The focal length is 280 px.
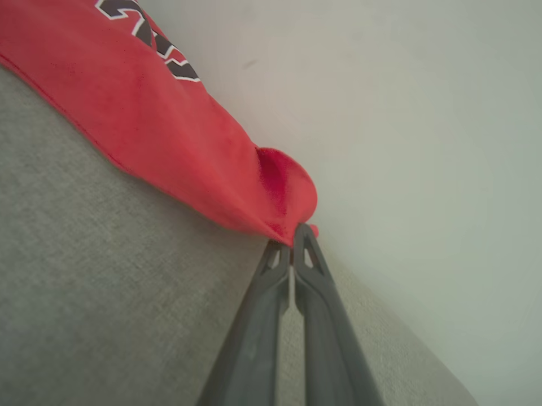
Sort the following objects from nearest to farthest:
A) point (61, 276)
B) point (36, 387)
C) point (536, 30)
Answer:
point (36, 387) < point (61, 276) < point (536, 30)

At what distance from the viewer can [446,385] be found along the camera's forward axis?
19.8cm

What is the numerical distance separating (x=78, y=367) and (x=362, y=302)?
0.566 feet

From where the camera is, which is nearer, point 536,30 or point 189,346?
point 189,346

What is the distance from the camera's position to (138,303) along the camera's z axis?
10.0 cm

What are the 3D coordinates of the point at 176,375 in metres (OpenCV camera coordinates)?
(-0.032, 0.058, 0.091)

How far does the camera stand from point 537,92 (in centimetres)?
22.3

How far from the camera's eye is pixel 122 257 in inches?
4.19

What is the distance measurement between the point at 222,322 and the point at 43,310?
0.059 meters

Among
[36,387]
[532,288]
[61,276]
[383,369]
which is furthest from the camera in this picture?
[532,288]

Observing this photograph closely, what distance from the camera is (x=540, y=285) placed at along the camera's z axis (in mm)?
264

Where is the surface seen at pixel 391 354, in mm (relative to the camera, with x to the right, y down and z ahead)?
(83, 105, 174)

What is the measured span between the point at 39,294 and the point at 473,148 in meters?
0.322

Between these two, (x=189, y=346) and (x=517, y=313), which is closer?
(x=189, y=346)

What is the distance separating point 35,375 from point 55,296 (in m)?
0.022

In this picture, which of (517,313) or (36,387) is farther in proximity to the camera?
(517,313)

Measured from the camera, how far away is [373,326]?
182 mm

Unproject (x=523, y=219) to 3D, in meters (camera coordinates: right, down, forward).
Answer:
(0.265, 0.016, 0.257)

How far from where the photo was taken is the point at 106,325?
3.51 inches

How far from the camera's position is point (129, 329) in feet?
0.303

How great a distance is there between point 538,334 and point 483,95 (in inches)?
11.42

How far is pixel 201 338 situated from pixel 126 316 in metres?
0.028

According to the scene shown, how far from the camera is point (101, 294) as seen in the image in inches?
3.77
